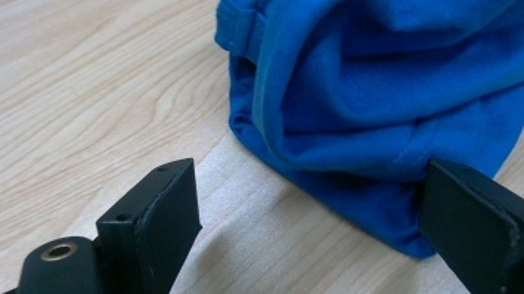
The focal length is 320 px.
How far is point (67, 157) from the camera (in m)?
0.13
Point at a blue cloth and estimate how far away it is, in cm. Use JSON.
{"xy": [381, 84], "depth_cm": 7.9}
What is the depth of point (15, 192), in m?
0.12
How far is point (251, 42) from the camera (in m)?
0.09
